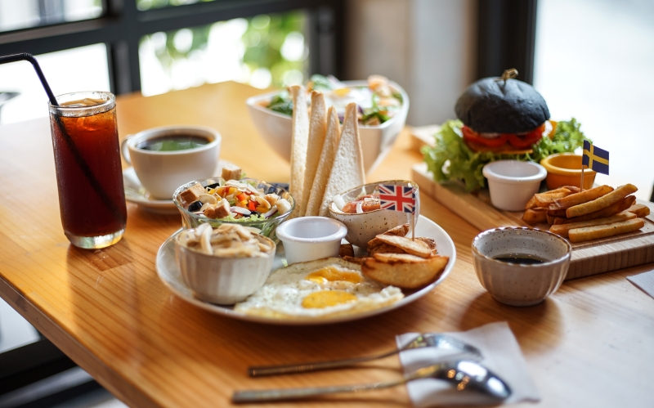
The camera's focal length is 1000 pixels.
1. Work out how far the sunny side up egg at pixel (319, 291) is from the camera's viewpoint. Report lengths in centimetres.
About 87.3 cm.
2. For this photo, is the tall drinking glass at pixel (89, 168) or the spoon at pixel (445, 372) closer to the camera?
The spoon.
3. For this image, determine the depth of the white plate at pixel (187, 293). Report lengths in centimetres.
About 88.7 cm.
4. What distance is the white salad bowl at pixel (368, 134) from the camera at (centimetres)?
About 113.5 cm.
